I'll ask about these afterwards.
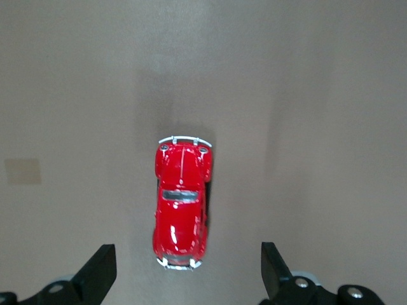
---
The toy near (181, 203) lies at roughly 18.5 centimeters from the camera.
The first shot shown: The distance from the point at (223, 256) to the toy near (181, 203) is 7.9 centimeters.
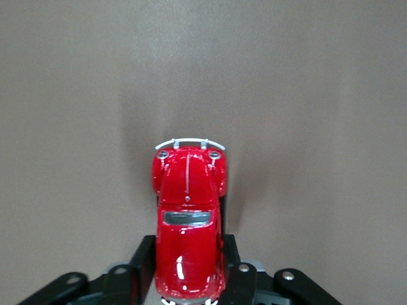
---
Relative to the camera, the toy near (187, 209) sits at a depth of 13.7 centimeters.
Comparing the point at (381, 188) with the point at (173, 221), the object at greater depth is the point at (381, 188).
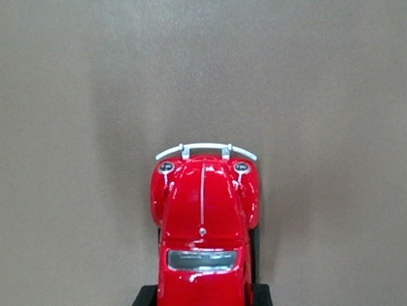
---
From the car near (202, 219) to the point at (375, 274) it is 9.3 centimeters.
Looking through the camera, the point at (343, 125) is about 16.0 centimeters away.
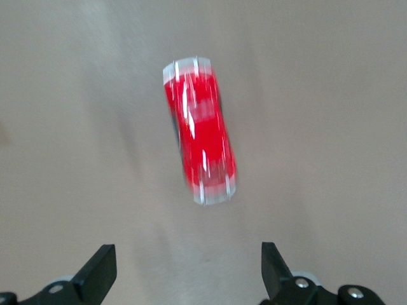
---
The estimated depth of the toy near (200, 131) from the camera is 19.4 centimeters.
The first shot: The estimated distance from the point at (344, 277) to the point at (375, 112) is 15.6 centimeters.
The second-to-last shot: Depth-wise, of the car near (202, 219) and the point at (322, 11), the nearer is the car near (202, 219).
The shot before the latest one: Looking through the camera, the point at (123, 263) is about 17.3 centimeters away.
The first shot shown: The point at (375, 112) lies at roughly 21.0 centimeters from the camera.
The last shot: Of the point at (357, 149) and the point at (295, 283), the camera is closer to the point at (295, 283).
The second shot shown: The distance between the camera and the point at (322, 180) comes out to 16.7 centimeters.
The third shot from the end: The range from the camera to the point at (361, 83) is 15.9 centimeters.
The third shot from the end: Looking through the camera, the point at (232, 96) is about 16.1 centimeters away.
